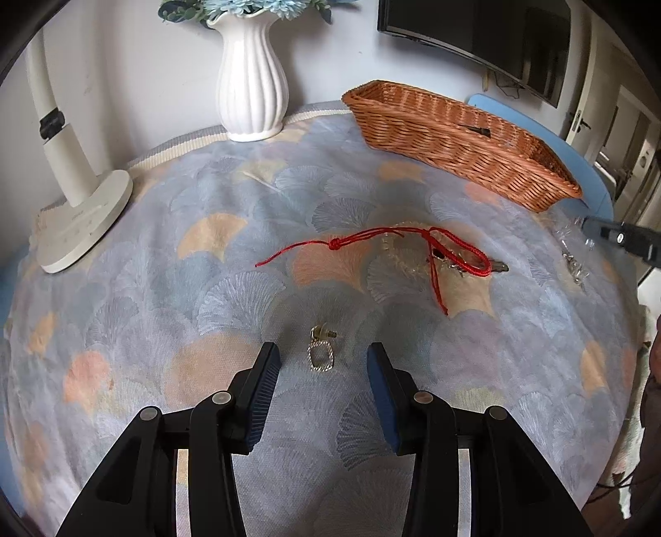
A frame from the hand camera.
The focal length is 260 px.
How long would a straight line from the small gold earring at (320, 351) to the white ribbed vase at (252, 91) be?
approx. 27.2 cm

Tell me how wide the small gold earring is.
approx. 1.3 cm

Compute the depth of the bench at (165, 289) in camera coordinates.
approx. 14.8 cm

